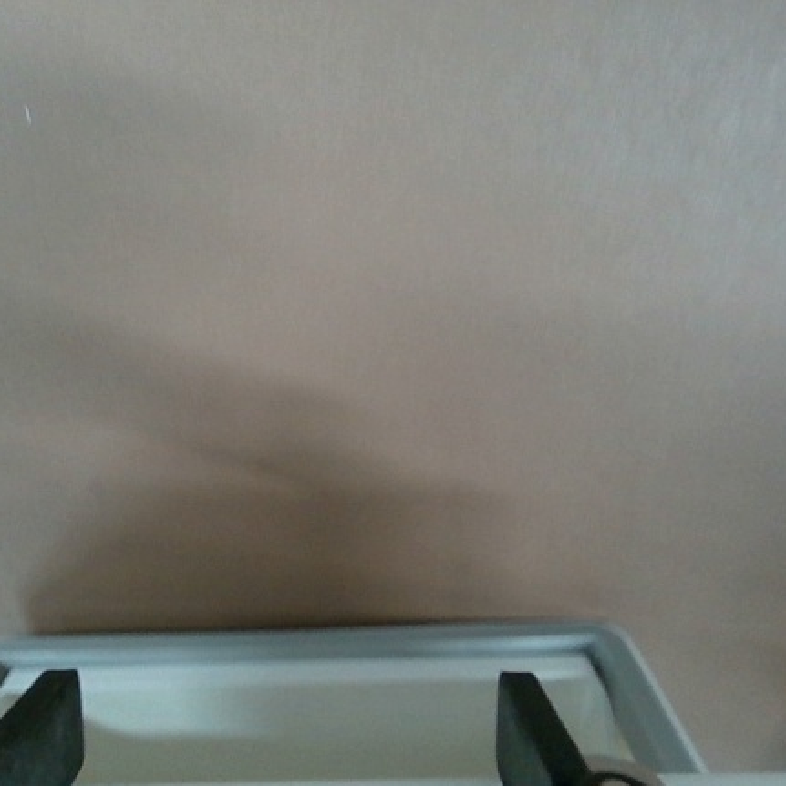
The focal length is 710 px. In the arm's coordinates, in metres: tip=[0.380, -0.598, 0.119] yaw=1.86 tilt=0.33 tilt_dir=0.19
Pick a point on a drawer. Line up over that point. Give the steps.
Drawer: at (294, 653)
Going straight down, the gripper lands at: (317, 472)
Offset right in the image ≈ -0.011 m
Offset up in the image ≈ -0.078 m
Image right, in the arm's axes = (cos(yaw), sin(yaw)) = (cos(1.86), sin(1.86)) = (-0.285, 0.958)
Image up, in the arm's axes = (-sin(yaw), cos(yaw)) = (-0.958, -0.285)
Move = offset right × image right + offset up × image up = -0.011 × (-0.285, 0.958) + (-0.078) × (-0.958, -0.285) = (0.078, 0.012) m
New position = tip + move = (0.380, -0.598) + (0.078, 0.012) = (0.458, -0.586) m
Length of the move = √(0.078² + 0.012²) = 0.079 m
Lined up already (within 0.02 m)? 0.079 ≥ 0.02, so no
